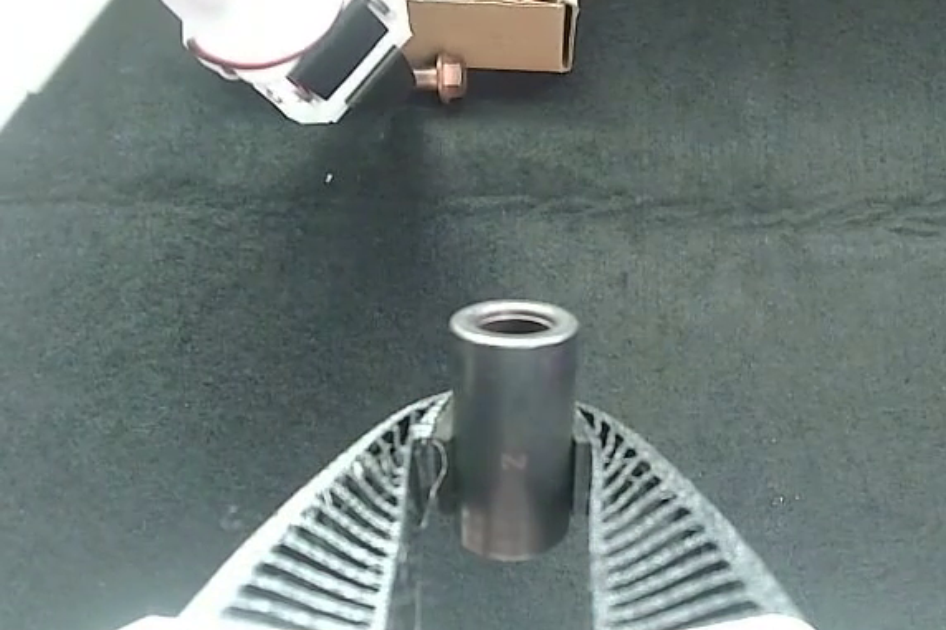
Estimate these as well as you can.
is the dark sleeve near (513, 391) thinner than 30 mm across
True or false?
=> true
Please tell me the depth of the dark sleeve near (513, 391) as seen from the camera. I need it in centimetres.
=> 11.2 cm
